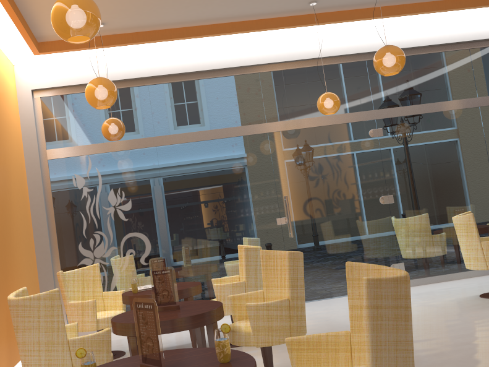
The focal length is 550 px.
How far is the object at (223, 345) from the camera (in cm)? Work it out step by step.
Endpoints: (223, 323), (224, 363)
Real span ≈ 17.8 cm
Span in the image = sqrt((224 - 223)^2 + (363 - 323)^2) = 40 px
Distance from the camera = focal length * real span / span in the image = 550 * 17.8 / 40 = 244.8 cm
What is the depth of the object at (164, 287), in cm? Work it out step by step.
Endpoints: (161, 270), (168, 310)
Real span ≈ 31.9 cm
Span in the image = sqrt((168 - 161)^2 + (310 - 270)^2) = 41 px
Distance from the camera = focal length * real span / span in the image = 550 * 31.9 / 41 = 427.9 cm
